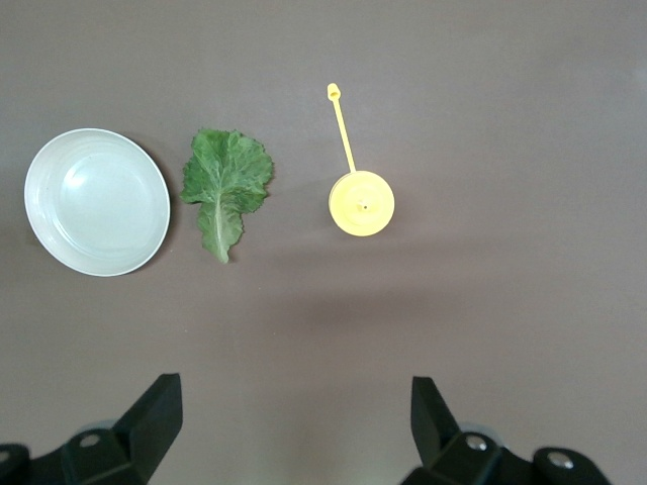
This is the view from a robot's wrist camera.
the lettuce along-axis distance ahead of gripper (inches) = 14
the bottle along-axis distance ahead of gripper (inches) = 8
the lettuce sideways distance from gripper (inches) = 5 to the left
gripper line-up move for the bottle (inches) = 2 to the right, 3 up
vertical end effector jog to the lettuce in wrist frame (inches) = 4 up
